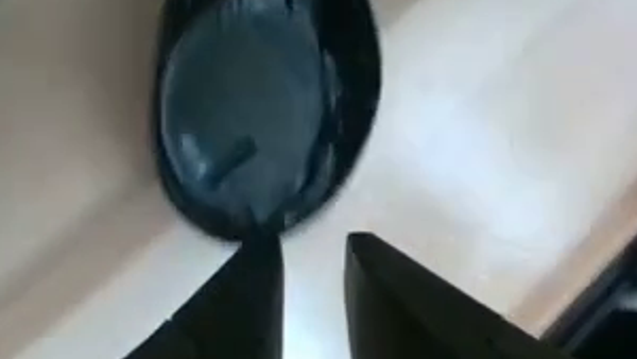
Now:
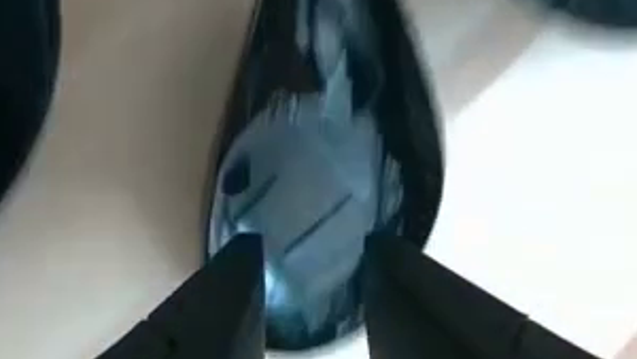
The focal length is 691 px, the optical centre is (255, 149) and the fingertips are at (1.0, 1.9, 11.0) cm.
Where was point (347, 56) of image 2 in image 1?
out of view
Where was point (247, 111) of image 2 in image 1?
[187, 15]
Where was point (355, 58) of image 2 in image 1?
out of view
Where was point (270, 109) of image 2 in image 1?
[213, 17]
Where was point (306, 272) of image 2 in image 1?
[254, 170]
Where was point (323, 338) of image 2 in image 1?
[272, 229]
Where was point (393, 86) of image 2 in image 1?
out of view
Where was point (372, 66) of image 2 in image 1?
out of view
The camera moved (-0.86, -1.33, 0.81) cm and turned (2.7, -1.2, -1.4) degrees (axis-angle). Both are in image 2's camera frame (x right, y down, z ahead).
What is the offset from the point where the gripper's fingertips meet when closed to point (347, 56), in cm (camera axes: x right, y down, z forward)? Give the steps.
Same point in image 1: out of view, so can't triangulate
Estimated depth ~ 11.5 cm
Right of the camera = (x - centre x) * depth / focal length = (347 - 255) * 11.5 / 691 = 1.5 cm
Down from the camera = (y - centre y) * depth / focal length = (56 - 149) * 11.5 / 691 = -1.5 cm
From the fingertips = (right, down, depth) - fingertips = (1.5, -1.5, 11.5) - (1.0, 1.9, 11.0) = (0.5, -3.4, 0.5) cm
Between the fingers? no
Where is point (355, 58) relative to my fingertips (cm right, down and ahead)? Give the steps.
Same point in image 1: out of view, so can't triangulate
Estimated depth ~ 11.5 cm
Right of the camera = (x - centre x) * depth / focal length = (355 - 255) * 11.5 / 691 = 1.7 cm
Down from the camera = (y - centre y) * depth / focal length = (58 - 149) * 11.5 / 691 = -1.5 cm
From the fingertips = (right, down, depth) - fingertips = (1.7, -1.5, 11.5) - (1.0, 1.9, 11.0) = (0.7, -3.4, 0.5) cm
Between the fingers? no
